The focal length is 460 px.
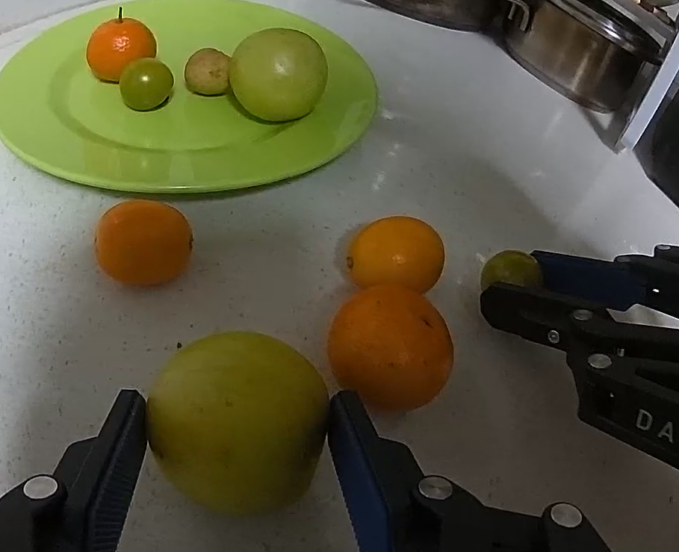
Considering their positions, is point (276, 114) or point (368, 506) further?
point (276, 114)

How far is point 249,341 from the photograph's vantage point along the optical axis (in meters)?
0.111

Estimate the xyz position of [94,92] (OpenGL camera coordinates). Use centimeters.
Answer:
(-13.2, 10.5, -21.5)

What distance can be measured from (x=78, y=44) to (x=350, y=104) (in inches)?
7.00

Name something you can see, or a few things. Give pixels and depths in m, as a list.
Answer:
- large yellow-green fruit [239, 420]: 0.096 m
- large green fruit [278, 74]: 0.201 m
- small green fruit [147, 84]: 0.202 m
- tangerine [121, 48]: 0.207 m
- green plate [63, 128]: 0.185 m
- small brownish fruit [207, 70]: 0.216 m

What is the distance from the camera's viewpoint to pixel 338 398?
0.112 metres

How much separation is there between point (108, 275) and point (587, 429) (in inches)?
8.05

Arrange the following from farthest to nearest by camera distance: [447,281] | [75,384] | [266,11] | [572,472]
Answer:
1. [266,11]
2. [447,281]
3. [572,472]
4. [75,384]

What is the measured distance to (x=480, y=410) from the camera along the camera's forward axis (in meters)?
0.165

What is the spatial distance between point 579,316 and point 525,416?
0.175ft

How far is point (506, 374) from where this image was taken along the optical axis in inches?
7.01

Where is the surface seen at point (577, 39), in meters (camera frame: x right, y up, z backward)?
(0.233, 0.212, -0.344)

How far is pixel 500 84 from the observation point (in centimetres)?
35.3

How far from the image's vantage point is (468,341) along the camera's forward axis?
183 millimetres

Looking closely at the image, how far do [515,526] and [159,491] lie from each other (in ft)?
0.332

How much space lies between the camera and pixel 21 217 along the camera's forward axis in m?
0.163

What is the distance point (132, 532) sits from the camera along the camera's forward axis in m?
0.110

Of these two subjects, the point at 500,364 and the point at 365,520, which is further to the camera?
the point at 500,364
